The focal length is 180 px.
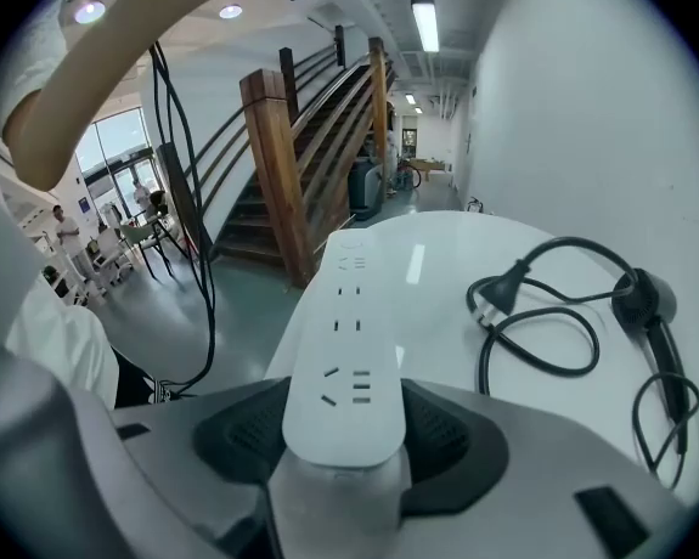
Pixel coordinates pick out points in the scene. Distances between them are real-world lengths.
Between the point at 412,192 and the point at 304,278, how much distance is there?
304.1 centimetres

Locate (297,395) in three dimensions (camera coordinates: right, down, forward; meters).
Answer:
(-0.026, 0.057, 0.079)

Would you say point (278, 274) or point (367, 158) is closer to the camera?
point (278, 274)

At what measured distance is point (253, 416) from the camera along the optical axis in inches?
2.30

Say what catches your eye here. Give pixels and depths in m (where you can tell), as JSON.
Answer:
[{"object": "dryer", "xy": [643, 301]}, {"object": "wooden staircase", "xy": [282, 156], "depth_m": 0.789}, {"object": "white power strip", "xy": [349, 338], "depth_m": 0.101}]

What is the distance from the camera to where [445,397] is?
63 mm

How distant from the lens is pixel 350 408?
0.074 meters

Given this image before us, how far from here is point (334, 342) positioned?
10.0 cm

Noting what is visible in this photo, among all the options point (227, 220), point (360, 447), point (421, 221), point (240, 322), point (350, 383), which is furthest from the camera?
point (227, 220)

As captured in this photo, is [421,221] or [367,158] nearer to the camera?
[421,221]

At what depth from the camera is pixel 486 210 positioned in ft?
4.327

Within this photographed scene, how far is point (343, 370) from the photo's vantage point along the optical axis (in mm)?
89

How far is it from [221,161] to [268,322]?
1.867 m

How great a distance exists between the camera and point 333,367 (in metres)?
0.091

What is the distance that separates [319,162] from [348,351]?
146.4 cm

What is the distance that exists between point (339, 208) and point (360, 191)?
0.425 m

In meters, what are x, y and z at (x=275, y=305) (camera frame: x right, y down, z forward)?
(-0.525, 0.183, 1.238)

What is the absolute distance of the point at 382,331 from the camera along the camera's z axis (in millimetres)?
104
